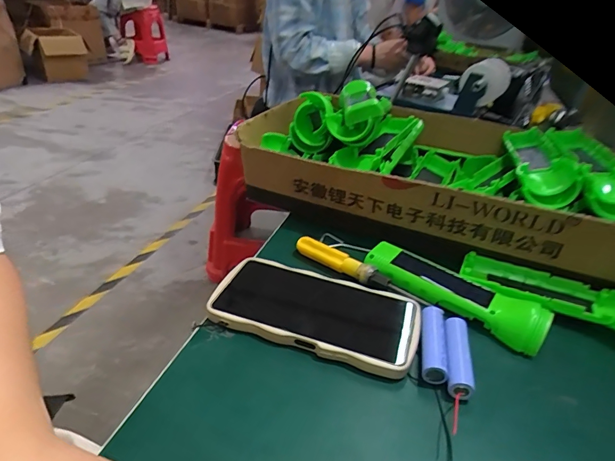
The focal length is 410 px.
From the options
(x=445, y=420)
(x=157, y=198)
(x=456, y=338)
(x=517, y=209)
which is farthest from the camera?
(x=157, y=198)

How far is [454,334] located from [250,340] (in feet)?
0.525

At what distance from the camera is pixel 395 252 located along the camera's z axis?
39.7cm

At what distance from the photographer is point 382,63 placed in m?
1.050

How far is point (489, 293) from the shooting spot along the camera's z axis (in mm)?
353

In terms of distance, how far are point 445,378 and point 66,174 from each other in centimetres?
211.7

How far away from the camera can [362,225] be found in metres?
0.446

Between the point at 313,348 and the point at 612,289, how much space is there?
0.275m

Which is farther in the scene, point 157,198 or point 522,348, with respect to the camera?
point 157,198

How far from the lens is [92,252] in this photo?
5.259ft

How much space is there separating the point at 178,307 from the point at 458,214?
118.1 cm

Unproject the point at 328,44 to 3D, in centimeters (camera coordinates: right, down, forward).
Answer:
(5.0, -43.4, 95.5)

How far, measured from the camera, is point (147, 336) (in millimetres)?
1239

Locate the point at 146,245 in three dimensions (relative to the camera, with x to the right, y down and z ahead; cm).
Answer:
(-65.8, 6.0, 169.7)

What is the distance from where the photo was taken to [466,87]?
600mm

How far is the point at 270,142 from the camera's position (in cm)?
49.6

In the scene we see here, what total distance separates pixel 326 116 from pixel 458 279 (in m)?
0.228

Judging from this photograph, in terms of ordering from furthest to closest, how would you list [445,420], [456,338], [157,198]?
[157,198] > [456,338] > [445,420]

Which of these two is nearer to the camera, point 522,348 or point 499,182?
point 522,348

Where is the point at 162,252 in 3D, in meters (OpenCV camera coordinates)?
(-0.575, 0.086, 1.638)

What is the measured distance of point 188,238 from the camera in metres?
1.752

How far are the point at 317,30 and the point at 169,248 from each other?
1040 mm

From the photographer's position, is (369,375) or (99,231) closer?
(369,375)
